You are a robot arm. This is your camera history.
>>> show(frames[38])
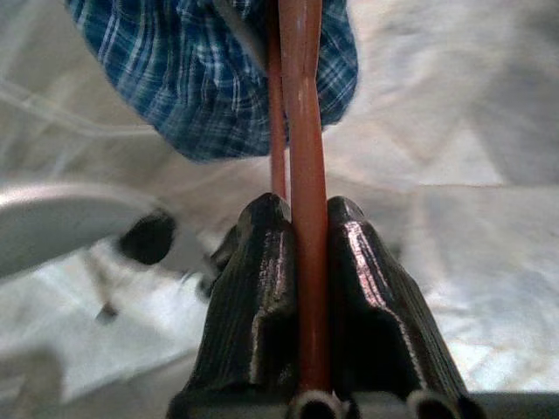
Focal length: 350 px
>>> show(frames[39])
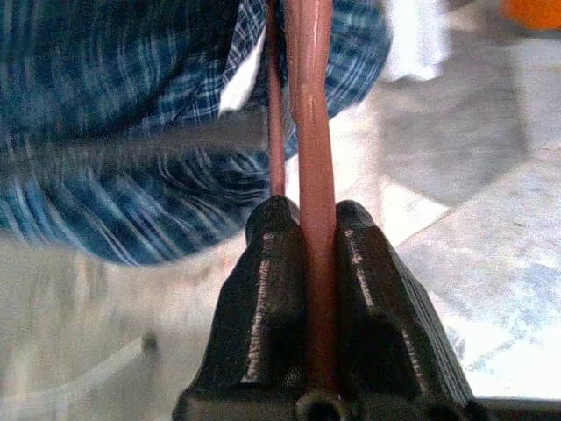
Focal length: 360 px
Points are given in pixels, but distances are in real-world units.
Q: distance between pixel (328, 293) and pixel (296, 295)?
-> 1.2 cm.
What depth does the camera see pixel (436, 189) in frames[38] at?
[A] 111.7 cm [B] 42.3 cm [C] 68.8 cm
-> [C]
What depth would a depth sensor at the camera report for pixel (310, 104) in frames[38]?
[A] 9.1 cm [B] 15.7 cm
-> [A]
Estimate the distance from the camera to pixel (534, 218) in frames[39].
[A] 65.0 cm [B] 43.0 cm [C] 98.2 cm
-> [A]
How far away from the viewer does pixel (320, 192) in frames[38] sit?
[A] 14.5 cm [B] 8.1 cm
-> [B]
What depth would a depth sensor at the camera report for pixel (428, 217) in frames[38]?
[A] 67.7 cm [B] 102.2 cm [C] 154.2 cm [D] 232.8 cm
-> [A]
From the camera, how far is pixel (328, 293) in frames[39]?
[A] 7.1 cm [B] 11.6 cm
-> [A]
